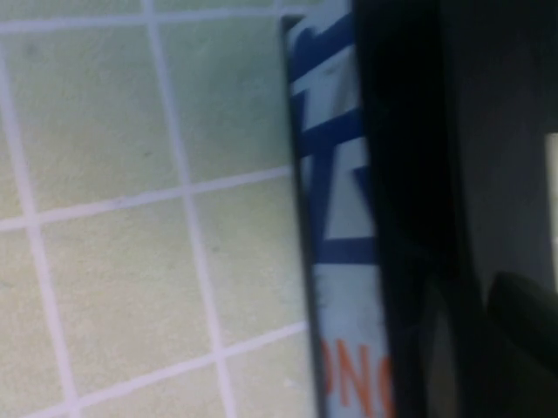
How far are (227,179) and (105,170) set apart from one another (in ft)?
0.111

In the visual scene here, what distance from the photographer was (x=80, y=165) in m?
0.139

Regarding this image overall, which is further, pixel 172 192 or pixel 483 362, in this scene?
pixel 172 192

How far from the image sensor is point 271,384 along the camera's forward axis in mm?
159

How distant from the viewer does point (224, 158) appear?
0.507ft

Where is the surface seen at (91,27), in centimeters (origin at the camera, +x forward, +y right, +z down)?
(14.1, -4.9, -5.1)

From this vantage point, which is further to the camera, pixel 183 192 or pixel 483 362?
pixel 183 192

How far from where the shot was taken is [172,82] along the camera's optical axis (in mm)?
149

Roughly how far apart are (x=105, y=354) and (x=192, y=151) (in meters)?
0.060

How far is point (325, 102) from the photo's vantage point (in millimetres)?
147

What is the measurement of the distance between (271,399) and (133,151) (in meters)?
0.083

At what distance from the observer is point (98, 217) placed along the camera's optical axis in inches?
5.52

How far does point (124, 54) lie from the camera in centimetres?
14.4

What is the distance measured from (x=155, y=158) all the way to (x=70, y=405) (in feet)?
0.224

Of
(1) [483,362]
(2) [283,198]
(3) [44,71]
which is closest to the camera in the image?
(1) [483,362]

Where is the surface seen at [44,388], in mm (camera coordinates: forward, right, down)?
(134, -59, 42)

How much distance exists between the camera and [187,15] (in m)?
0.152

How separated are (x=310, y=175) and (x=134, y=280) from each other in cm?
5.9

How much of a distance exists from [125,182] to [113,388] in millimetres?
55

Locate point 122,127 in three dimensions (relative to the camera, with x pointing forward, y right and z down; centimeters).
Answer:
(14.3, -4.2, -2.5)

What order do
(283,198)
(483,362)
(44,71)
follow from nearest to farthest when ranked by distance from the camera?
(483,362) < (44,71) < (283,198)

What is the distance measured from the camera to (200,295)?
0.494 feet
